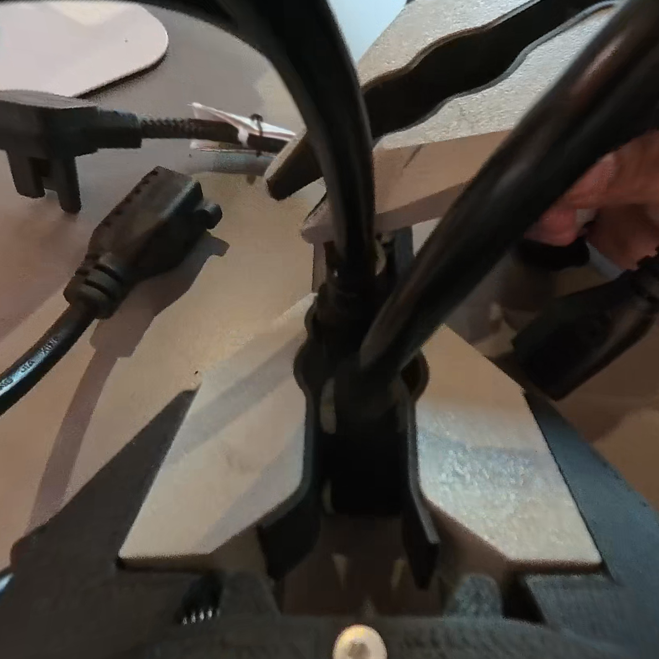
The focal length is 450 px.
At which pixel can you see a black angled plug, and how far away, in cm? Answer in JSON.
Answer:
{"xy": [34, 136], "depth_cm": 17.4}

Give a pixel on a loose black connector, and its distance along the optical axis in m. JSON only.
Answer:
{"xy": [155, 216], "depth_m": 0.173}

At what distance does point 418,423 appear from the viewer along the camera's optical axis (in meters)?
0.09

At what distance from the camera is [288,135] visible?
8.81 inches

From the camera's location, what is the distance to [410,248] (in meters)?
0.14

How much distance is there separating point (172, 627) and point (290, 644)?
0.02 metres

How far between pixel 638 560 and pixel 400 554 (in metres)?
0.10

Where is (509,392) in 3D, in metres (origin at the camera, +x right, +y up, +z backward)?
(0.039, -0.014, -0.091)

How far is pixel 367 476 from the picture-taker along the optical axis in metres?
0.12

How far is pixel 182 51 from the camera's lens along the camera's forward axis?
0.858 ft

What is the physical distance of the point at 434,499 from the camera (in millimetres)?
69

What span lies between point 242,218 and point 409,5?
113 millimetres

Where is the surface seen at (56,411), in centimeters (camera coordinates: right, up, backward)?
(-9.5, -3.0, -16.5)

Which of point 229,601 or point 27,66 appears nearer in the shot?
point 229,601

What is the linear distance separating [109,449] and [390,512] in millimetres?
99

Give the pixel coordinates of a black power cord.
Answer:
(551, 136)

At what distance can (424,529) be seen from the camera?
0.226 feet

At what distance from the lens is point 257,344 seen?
0.11 metres
